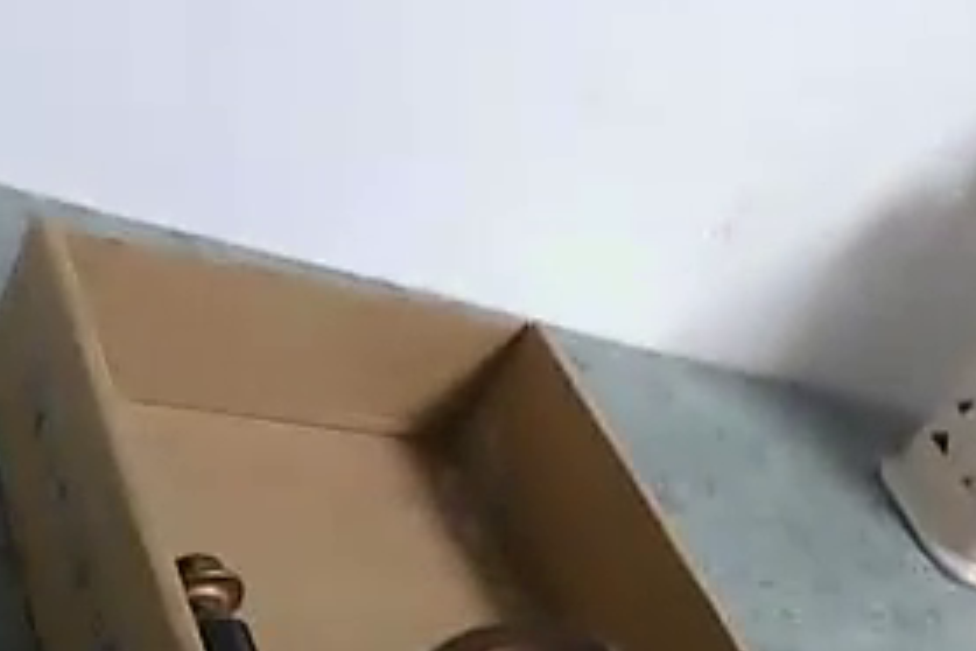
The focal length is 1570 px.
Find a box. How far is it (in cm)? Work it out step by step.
Position in the image: (411, 481)
Endpoints: (21, 573), (627, 466)
Apparent size = √((627 - 21)² + (573 - 466)²) = 615 px
Actual size ≈ 15.9 cm
Depth = focal length × actual size / apparent size = 1570 × 15.9 / 615 = 40.6 cm
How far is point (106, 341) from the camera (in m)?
0.394
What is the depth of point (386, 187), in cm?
51.4
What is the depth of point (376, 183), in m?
0.511
